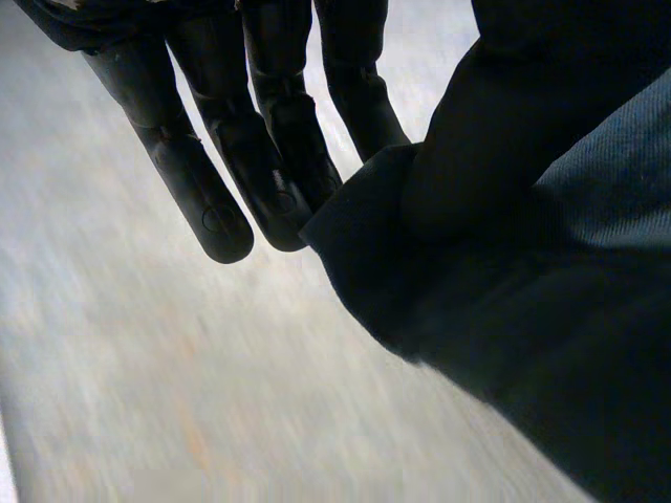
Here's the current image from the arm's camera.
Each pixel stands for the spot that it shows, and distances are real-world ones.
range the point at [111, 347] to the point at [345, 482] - 39 cm
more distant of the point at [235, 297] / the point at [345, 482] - the point at [235, 297]
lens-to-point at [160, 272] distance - 67 cm
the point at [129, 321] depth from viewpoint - 63 cm
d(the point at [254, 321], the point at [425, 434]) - 30 cm
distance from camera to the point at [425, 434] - 56 cm
